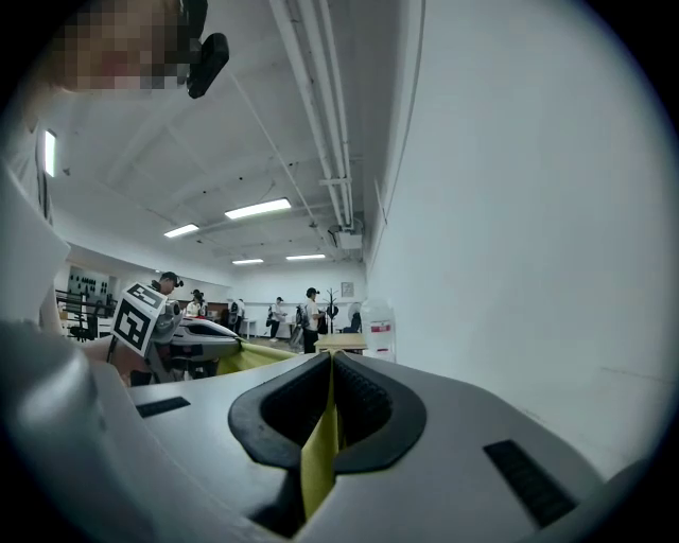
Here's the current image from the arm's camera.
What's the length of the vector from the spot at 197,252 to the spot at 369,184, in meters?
5.75 m
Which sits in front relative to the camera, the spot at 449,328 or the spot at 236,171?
the spot at 449,328
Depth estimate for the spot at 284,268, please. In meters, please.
5.35 m
